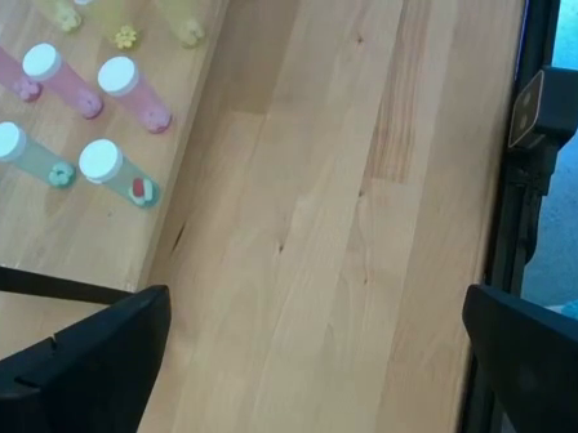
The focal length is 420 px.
<question>To blur out the white-capped green medicine bottle located at (12, 147) for privacy, which half of the image can stay sharp, left or right?</question>
<answer>right</answer>
<question>If the image is rotated 180 degrees, which side of the white cap located at (101, 156) does the white-capped green medicine bottle located at (12, 147) end up on: right or left?</question>
<answer>right</answer>
<question>If the photo were mistakenly rotated 180 degrees and then flipped top-to-bottom, which side of centre would the white cap located at (101, 156) be on, left or right?</question>
<answer>right</answer>
<question>Between the pink bottle located at (47, 68) and the image centre, which has the smaller pixel x-coordinate, the centre or the object?</question>
<answer>the object</answer>
